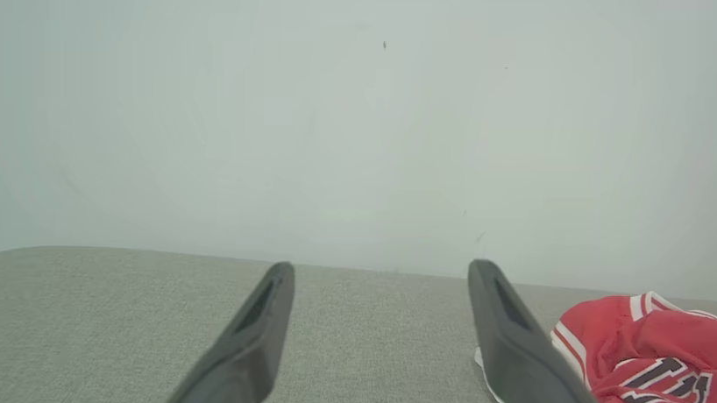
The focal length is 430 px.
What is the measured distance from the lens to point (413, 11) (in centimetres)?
57.2

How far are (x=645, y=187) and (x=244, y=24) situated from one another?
625mm

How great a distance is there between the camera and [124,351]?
0.969 ft

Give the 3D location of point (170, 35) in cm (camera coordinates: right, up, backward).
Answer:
(-23.4, 20.6, -56.5)

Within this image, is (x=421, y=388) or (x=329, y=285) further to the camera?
(x=329, y=285)

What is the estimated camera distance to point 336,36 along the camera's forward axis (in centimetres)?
57.5

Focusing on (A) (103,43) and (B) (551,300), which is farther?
(A) (103,43)

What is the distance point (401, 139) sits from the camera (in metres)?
0.61

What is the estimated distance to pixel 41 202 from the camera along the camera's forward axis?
1.984 ft

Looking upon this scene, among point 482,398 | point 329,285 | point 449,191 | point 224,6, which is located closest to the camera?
point 482,398

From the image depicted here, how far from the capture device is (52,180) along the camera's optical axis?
1.962ft

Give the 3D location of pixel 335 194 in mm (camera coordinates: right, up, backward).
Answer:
(-33, 10, -622)

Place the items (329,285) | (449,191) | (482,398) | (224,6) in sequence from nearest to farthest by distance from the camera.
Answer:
(482,398), (329,285), (224,6), (449,191)

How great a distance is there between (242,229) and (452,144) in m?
0.33

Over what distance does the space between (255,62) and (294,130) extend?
9.6 centimetres

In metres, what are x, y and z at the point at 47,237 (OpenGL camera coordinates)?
(-0.449, -0.052, -0.616)

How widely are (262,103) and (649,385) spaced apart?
52.6cm

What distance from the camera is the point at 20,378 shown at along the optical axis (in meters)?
0.26

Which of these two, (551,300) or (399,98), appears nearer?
(551,300)

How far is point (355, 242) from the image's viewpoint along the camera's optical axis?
641 millimetres

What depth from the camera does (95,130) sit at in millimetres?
586

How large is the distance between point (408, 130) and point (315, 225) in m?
0.19

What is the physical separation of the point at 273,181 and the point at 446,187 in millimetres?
251
